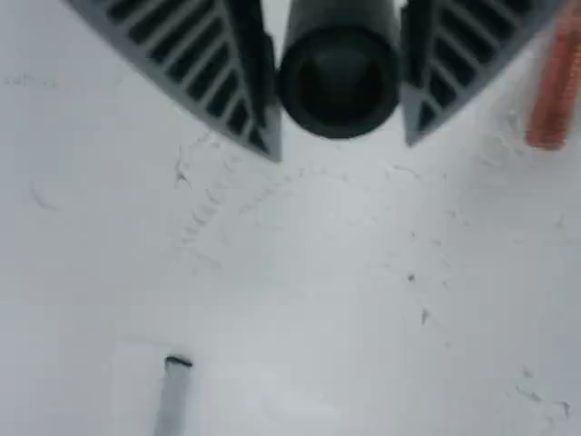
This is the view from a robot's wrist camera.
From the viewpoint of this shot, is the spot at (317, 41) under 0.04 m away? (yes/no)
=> no
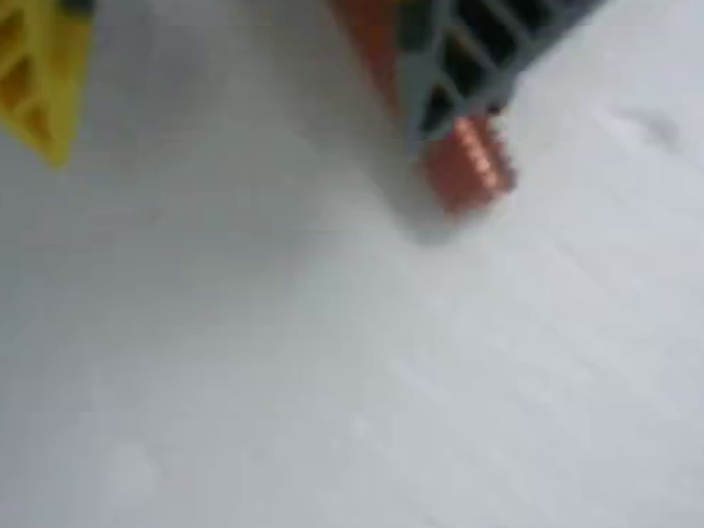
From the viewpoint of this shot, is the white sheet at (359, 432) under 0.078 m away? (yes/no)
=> no
